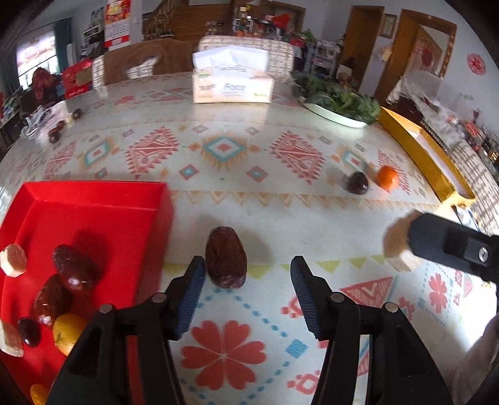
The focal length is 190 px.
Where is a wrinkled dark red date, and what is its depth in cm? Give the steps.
Position in the image: (224, 255)
Edge pixels: (226, 226), (226, 288)
Size in pixels = 288 - 226 = 62 px
Physical size: about 4.2 cm
Depth = focal length * physical size / size in pixels = 190 * 4.2 / 62 = 12.9 cm
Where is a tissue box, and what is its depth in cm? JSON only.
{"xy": [231, 83], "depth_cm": 27.1}
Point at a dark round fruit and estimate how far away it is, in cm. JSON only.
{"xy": [357, 184], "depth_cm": 18.5}
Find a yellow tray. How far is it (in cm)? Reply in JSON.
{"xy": [399, 128], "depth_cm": 32.4}
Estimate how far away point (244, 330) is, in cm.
10.9
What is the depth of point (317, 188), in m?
0.197
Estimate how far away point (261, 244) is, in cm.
15.0
